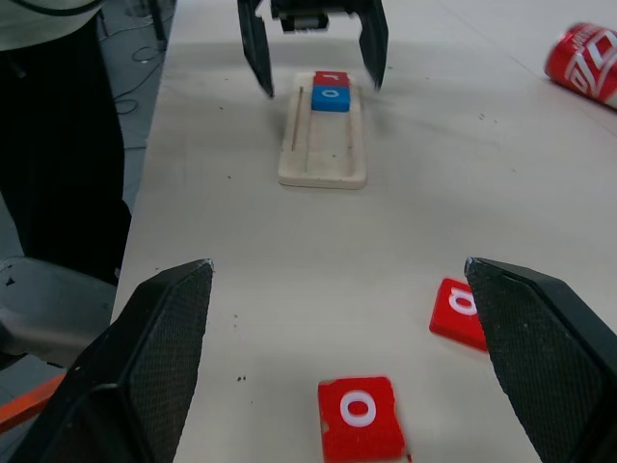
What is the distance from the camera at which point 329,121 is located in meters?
0.307

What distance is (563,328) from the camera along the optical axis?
0.216 feet

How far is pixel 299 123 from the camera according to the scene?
302mm

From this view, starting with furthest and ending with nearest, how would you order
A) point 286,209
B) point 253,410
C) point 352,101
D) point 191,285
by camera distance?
point 352,101 → point 286,209 → point 253,410 → point 191,285

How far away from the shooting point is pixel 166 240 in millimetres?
220

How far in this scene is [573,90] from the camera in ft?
1.180

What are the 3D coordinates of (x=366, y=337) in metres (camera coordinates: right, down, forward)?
(0.029, 0.049, 0.177)

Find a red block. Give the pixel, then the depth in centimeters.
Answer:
[331, 77], 34.1 centimeters

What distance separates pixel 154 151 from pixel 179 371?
23.7cm

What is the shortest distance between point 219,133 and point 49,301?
9.95 inches

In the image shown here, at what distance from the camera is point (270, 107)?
320 millimetres

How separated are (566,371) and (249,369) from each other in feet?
0.413

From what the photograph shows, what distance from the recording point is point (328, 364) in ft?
0.547

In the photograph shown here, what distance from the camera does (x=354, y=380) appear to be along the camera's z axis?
15.7 centimetres

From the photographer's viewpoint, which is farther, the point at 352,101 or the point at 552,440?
the point at 352,101

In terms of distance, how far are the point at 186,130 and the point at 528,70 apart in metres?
0.350

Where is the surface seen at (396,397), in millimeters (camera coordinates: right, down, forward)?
(39, 69, 156)
